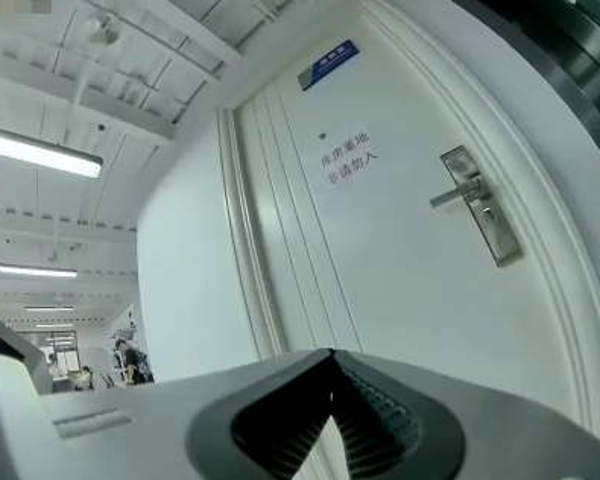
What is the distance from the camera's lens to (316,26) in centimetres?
89.8

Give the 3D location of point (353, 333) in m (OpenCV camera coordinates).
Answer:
(0.165, 0.304, 0.695)

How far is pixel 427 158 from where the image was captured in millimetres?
587

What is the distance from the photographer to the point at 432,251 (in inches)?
22.17

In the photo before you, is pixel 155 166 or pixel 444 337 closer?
pixel 444 337

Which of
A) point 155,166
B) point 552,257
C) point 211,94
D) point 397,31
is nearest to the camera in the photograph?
point 552,257

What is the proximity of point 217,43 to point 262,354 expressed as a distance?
5.892 ft

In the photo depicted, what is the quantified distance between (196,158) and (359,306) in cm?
134.0

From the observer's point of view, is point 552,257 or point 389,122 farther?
point 389,122

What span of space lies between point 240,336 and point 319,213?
25.22 inches

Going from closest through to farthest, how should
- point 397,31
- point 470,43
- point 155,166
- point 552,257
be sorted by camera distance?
point 552,257 → point 470,43 → point 397,31 → point 155,166

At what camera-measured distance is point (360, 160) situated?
2.387 feet

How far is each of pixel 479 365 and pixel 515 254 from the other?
0.312 meters

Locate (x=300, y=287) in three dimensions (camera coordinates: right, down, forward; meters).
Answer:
(-0.002, 0.177, 0.845)

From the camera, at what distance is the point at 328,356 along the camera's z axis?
9.7 cm

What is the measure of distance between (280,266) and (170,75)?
1.716 meters

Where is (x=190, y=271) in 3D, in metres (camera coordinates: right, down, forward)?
(-0.640, 0.180, 1.309)

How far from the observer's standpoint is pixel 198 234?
1.279 meters

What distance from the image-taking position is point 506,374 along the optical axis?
15.54 inches

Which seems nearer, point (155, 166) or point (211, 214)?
point (211, 214)

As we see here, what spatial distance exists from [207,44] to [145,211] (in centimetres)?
152.2

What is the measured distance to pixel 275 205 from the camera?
0.961 m

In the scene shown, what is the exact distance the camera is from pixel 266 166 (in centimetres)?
102.5
